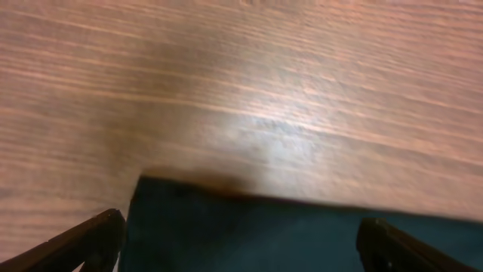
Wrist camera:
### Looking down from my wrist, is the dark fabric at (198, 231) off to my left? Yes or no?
Yes.

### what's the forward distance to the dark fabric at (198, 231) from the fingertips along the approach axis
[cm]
6.7 cm.

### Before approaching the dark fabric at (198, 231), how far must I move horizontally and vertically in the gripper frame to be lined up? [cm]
Left: 3.3 cm, down: 7.8 cm.

